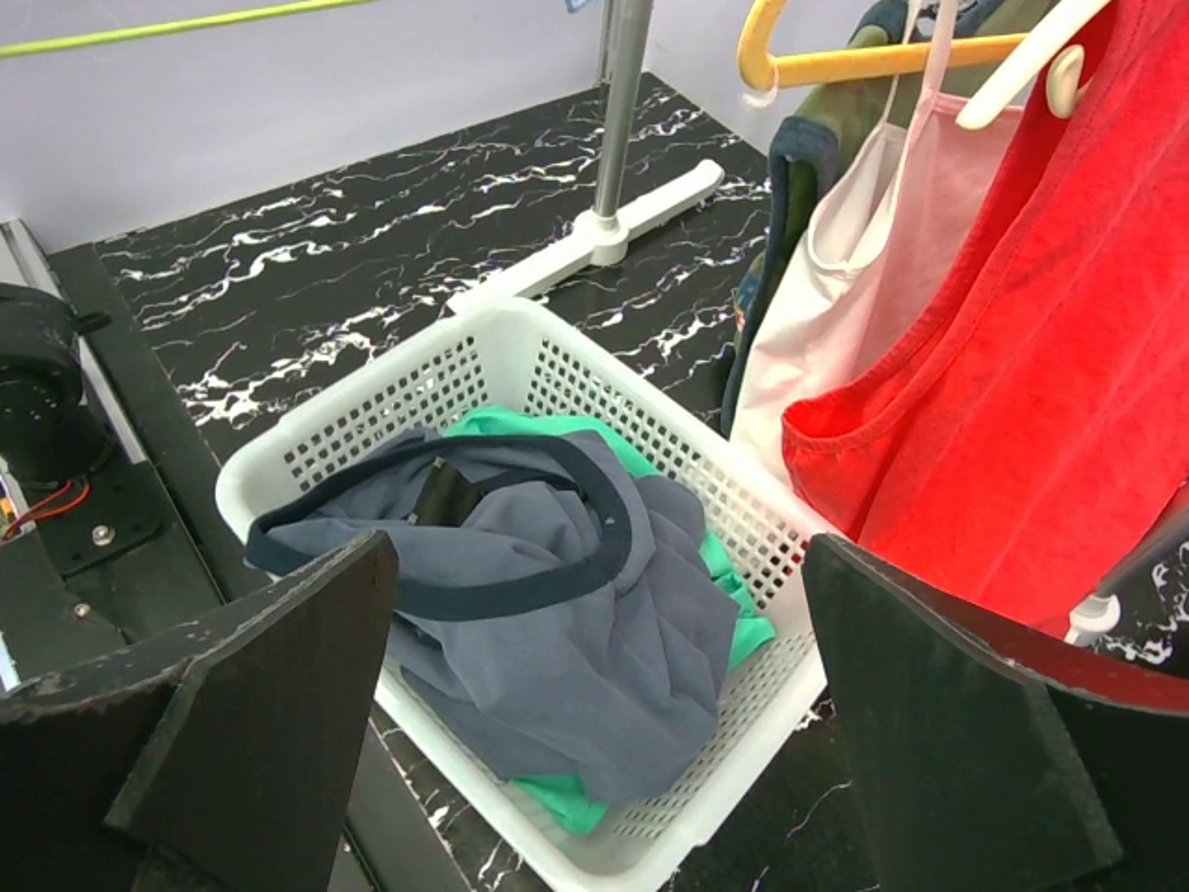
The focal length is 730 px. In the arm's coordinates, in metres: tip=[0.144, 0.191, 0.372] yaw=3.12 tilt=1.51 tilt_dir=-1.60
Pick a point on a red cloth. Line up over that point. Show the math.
Red cloth: at (1009, 450)
Spot straight below the gripper: (550, 820)
Gap right in the picture ~ 0.226 m
Gap up in the picture ~ 0.149 m
Picture right, in the arm's axes = (cos(yaw), sin(yaw)) = (cos(3.12), sin(3.12)) = (-1.000, 0.022)
Picture up, in the arm's axes = (-sin(yaw), cos(yaw)) = (-0.022, -1.000)
Move = gap right * picture right + gap up * picture up = 0.226 * (-1.000, 0.022) + 0.149 * (-0.022, -1.000) = (-0.229, -0.144) m
New position = tip + move = (0.144, 0.191) + (-0.229, -0.144) = (-0.085, 0.047) m
Length of the move = sqrt((-0.229)**2 + (-0.144)**2) = 0.271 m
Already lined up (within 0.02 m)? 0.271 >= 0.02, so no
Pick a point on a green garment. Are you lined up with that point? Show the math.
Green garment: at (560, 790)
Spot straight below the gripper: (550, 820)
Gap right in the picture ~ 0.006 m
Gap up in the picture ~ 0.017 m
Picture right, in the arm's axes = (cos(yaw), sin(yaw)) = (cos(3.12), sin(3.12)) = (-1.000, 0.022)
Picture up, in the arm's axes = (-sin(yaw), cos(yaw)) = (-0.022, -1.000)
Move = gap right * picture right + gap up * picture up = 0.006 * (-1.000, 0.022) + 0.017 * (-0.022, -1.000) = (-0.006, -0.017) m
New position = tip + move = (0.144, 0.191) + (-0.006, -0.017) = (0.138, 0.174) m
Length of the move = sqrt((-0.006)**2 + (-0.017)**2) = 0.018 m
Lined up (within 0.02 m)? 0.018 < 0.02, so yes
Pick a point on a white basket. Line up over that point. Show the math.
White basket: at (509, 354)
Spot straight below the gripper: (550, 820)
Gap right in the picture ~ -0.044 m
Gap up in the picture ~ 0.328 m
Picture right, in the arm's axes = (cos(yaw), sin(yaw)) = (cos(3.12), sin(3.12)) = (-1.000, 0.022)
Picture up, in the arm's axes = (-sin(yaw), cos(yaw)) = (-0.022, -1.000)
Move = gap right * picture right + gap up * picture up = -0.044 * (-1.000, 0.022) + 0.328 * (-0.022, -1.000) = (0.037, -0.329) m
New position = tip + move = (0.144, 0.191) + (0.037, -0.329) = (0.181, -0.138) m
Length of the move = sqrt(0.037**2 + (-0.329)**2) = 0.331 m
Already lined up (within 0.02 m)? 0.331 >= 0.02, so no
